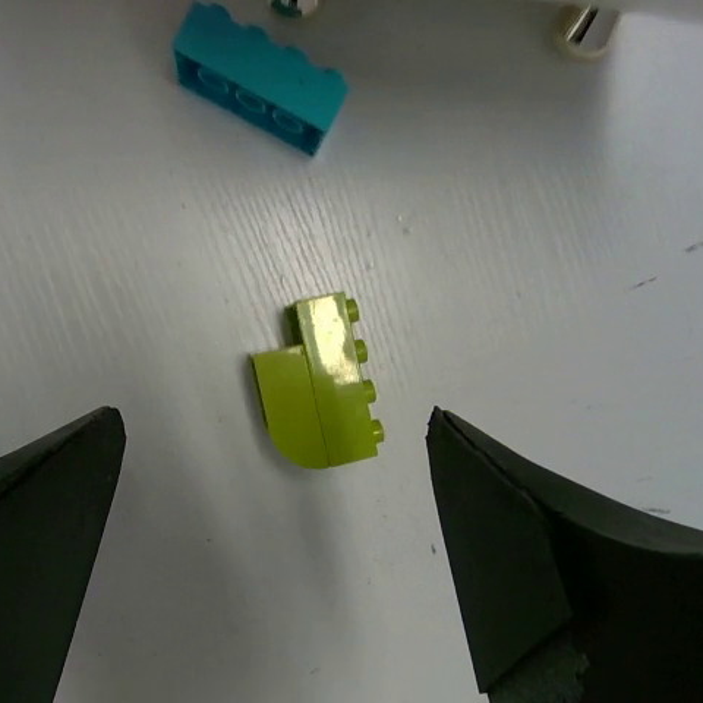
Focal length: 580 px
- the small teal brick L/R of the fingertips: left
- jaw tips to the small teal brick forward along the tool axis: 130 mm
